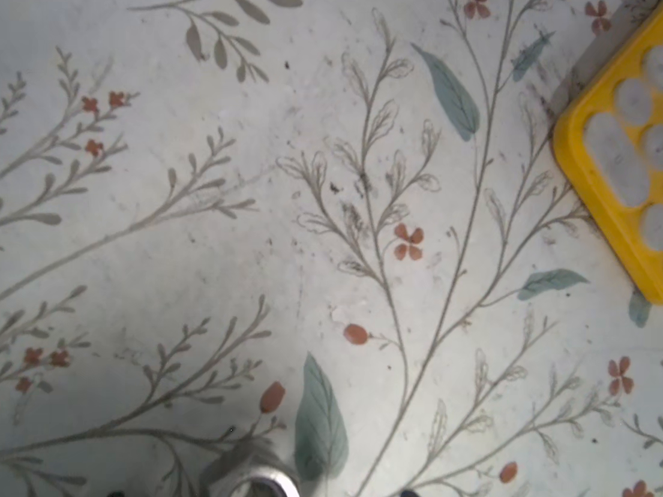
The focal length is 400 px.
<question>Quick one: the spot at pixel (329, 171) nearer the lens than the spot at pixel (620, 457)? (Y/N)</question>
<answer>Y</answer>
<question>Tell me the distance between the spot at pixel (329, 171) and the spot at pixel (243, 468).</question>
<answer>About 8.1 cm</answer>
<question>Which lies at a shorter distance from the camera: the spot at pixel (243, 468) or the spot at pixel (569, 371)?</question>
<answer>The spot at pixel (243, 468)</answer>
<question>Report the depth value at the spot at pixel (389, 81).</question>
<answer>About 14.0 cm</answer>
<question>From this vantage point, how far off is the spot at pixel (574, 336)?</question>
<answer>About 16.3 cm</answer>
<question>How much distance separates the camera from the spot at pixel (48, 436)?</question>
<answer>About 8.1 cm</answer>
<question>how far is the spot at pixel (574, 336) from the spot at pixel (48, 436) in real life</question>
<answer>About 17.3 cm</answer>
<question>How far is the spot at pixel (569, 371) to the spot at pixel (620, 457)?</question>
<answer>About 3.9 cm</answer>
